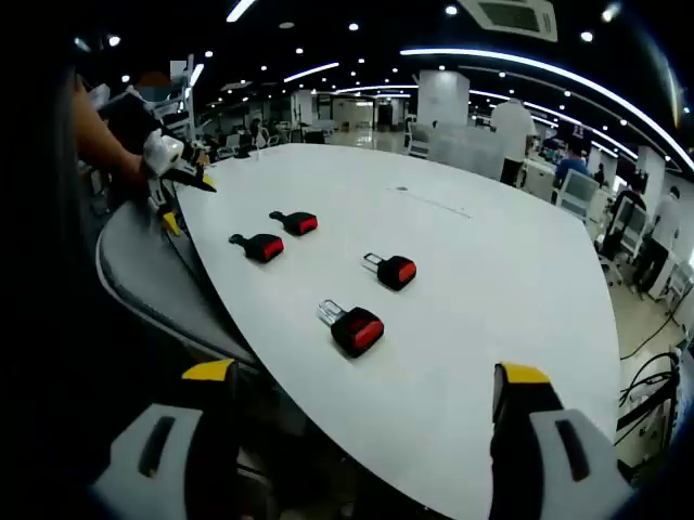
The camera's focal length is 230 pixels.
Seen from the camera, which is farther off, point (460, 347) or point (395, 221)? point (395, 221)
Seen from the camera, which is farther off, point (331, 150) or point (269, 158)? point (331, 150)
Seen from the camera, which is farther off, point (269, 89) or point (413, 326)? point (269, 89)
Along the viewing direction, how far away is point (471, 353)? approx. 0.287 meters
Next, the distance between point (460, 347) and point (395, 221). approx. 0.390 meters
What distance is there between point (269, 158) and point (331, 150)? approx. 0.528 meters
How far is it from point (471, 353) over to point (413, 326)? approx. 0.098 meters
